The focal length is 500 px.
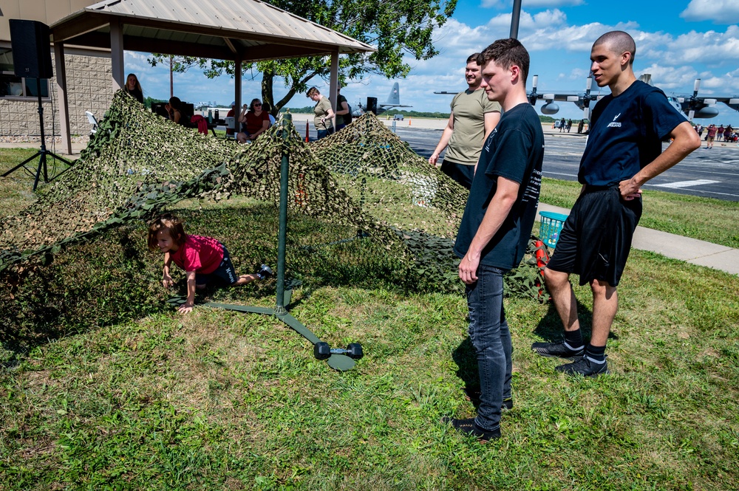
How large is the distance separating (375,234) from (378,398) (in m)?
1.56

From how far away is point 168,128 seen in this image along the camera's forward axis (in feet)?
18.9

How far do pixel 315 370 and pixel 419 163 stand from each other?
2375 mm

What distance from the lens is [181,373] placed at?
9.69 feet

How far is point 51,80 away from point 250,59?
9.03 m

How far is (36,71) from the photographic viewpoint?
333 inches

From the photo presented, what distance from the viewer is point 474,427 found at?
2.52 m

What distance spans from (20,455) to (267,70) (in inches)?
646

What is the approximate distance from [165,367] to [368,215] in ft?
6.05

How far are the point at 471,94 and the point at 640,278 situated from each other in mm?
2590

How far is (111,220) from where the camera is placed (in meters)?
3.15

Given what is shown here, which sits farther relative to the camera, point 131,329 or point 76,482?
point 131,329

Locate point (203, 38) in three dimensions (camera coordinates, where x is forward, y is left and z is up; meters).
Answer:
(13.09, 4.36, 5.44)

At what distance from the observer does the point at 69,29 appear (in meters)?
10.6

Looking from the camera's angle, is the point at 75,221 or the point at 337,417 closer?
the point at 337,417

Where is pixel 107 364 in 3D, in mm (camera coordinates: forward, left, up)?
(2979, 1568, -712)

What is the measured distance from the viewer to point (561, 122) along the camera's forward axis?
77312mm

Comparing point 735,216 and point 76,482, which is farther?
point 735,216

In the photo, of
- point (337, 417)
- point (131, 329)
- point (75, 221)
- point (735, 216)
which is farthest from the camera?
point (735, 216)

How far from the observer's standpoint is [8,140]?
53.7 feet

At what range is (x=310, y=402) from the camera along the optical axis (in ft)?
9.06

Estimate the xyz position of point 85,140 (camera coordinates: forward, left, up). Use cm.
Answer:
(1739, 993, 367)

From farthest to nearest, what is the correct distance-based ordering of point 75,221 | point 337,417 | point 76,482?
point 75,221, point 337,417, point 76,482
